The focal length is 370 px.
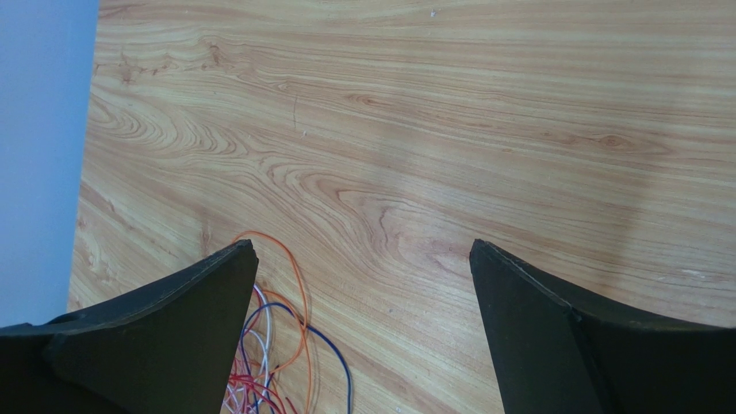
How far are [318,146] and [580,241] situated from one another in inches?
7.20

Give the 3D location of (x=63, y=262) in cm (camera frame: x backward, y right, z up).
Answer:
(-58.8, -48.0, -9.1)

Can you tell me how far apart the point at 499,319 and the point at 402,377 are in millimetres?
147

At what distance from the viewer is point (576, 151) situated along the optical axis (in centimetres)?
18.4

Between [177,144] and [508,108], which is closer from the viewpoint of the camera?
[508,108]

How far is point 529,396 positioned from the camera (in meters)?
0.096

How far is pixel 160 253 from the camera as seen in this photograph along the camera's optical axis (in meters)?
0.411

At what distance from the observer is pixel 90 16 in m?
0.522

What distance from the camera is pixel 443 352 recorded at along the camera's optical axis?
0.224 metres

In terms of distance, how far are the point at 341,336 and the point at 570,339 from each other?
212mm

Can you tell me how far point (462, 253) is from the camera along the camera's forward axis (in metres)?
0.217

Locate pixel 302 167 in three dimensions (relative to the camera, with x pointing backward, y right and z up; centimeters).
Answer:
(-28.9, -4.7, 3.0)

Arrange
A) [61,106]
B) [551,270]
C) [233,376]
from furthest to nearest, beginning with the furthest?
[61,106] → [233,376] → [551,270]

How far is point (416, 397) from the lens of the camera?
0.772 ft

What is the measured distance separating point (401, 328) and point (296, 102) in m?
0.186

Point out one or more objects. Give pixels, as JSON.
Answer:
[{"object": "cables", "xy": [272, 345]}]

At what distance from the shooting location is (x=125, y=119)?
0.457 m

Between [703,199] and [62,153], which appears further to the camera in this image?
[62,153]
